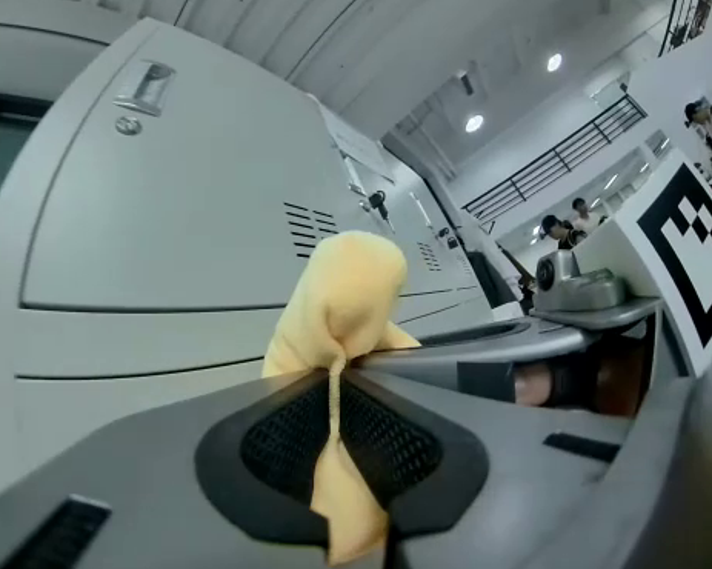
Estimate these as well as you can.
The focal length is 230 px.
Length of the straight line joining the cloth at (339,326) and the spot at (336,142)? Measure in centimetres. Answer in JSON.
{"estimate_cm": 38.3}

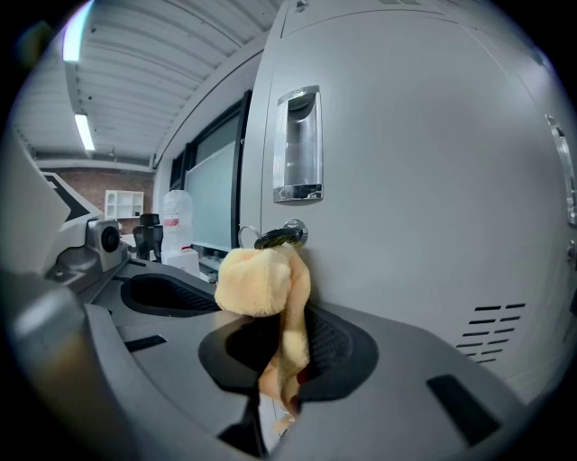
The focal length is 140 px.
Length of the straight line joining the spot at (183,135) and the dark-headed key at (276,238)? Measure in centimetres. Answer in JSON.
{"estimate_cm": 308.9}

